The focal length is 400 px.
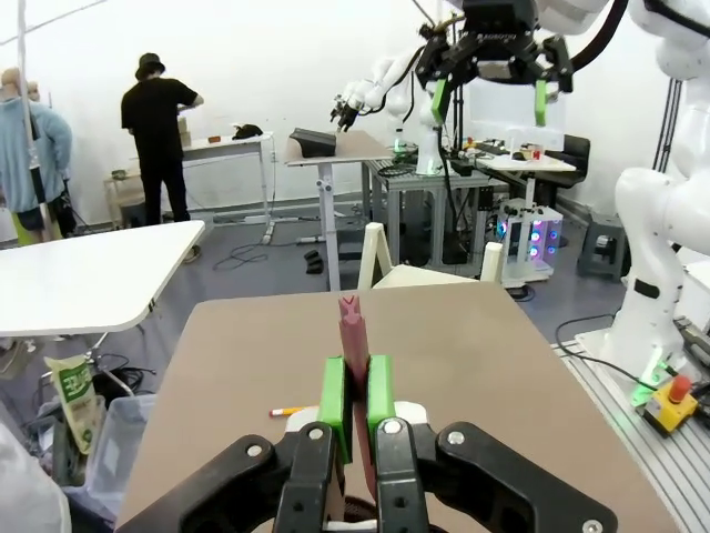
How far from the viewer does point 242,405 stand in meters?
0.499

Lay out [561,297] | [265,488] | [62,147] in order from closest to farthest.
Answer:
[265,488], [62,147], [561,297]

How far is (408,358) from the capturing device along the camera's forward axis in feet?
1.915

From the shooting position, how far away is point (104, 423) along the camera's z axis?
4.508ft

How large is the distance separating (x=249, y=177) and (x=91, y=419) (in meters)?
2.821

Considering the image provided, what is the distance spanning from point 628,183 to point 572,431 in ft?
1.444

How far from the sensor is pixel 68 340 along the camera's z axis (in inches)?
86.57

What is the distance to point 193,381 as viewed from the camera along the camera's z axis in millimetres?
539

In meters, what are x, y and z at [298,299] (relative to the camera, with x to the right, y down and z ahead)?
(-0.107, 0.041, 0.746)

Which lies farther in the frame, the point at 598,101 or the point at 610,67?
the point at 598,101

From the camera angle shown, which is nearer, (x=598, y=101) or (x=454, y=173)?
(x=454, y=173)

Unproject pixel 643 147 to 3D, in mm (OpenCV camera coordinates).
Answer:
(2111, -955, 2313)

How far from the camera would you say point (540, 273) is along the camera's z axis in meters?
2.531

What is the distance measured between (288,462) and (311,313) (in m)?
0.591

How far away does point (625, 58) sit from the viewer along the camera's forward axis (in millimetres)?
2255

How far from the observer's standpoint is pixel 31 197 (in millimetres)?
1803

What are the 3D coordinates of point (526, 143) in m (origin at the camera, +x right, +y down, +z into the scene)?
(1.013, -0.795, 2.166)

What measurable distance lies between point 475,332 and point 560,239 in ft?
9.978

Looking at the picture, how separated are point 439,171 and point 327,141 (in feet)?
2.115

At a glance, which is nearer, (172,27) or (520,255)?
(520,255)

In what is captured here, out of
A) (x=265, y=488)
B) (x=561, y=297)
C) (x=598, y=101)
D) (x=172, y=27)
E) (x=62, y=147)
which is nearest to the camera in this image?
(x=265, y=488)

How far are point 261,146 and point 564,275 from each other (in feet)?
8.019

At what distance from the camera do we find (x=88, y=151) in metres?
3.392
